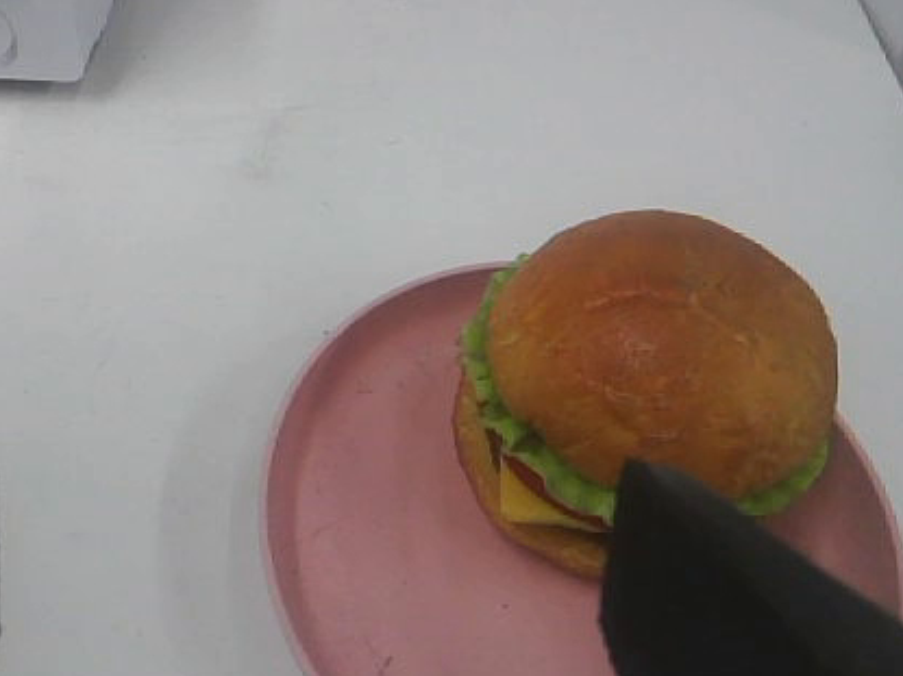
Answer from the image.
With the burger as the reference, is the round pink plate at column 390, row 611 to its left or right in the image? left
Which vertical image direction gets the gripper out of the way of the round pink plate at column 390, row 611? up
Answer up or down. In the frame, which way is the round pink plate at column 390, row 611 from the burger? down
